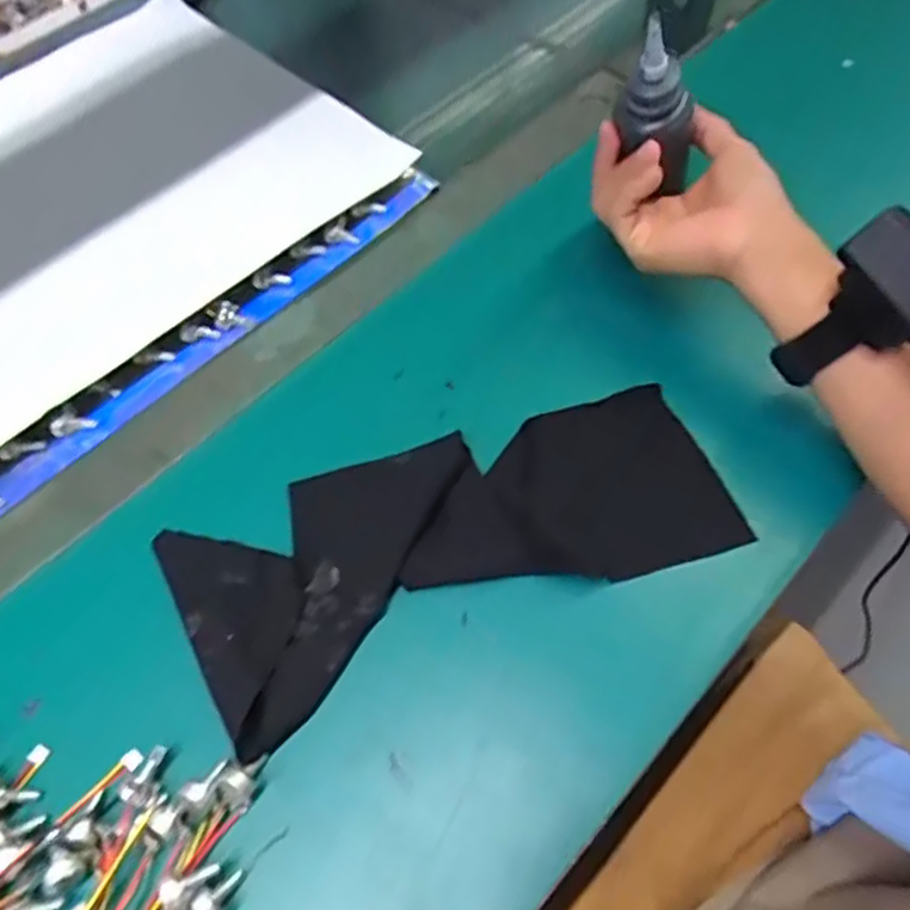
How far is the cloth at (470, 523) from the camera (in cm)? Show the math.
Endpoints: (193, 652), (691, 435)
Physical size ~ 30.1 cm
Apparent size = sqrt((691 - 193)**2 + (652 - 435)**2) = 543 px
Focal length ~ 730 px
Distance from the camera = focal length * physical size / apparent size = 730 * 30.1 / 543 = 40.5 cm
